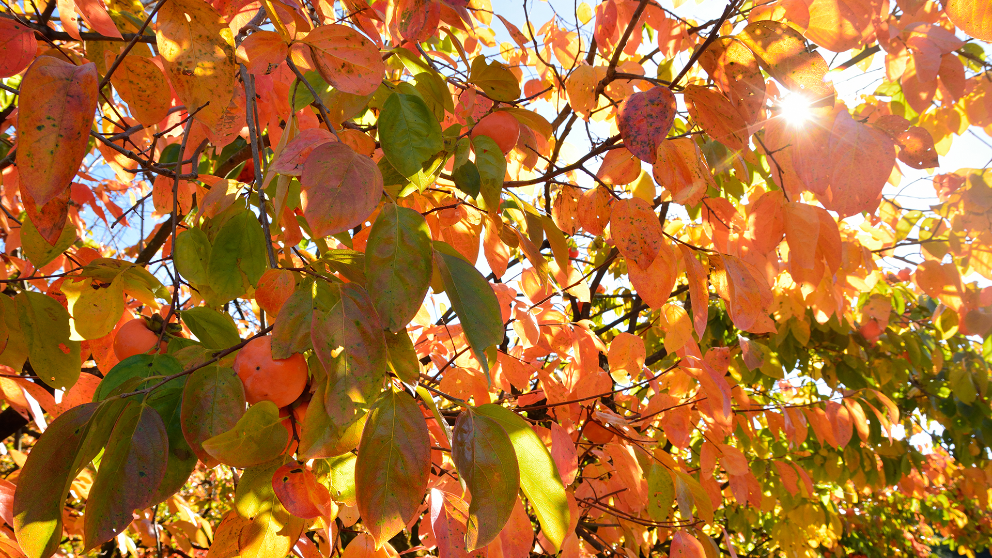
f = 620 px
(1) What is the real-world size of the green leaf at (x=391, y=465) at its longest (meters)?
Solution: 0.125
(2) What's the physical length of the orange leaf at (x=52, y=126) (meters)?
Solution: 0.133
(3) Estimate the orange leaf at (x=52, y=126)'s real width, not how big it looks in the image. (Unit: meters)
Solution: 0.055
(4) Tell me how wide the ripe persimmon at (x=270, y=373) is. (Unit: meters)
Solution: 0.066
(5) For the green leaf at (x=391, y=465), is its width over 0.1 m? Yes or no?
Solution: no
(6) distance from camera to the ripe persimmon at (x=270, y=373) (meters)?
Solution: 0.554
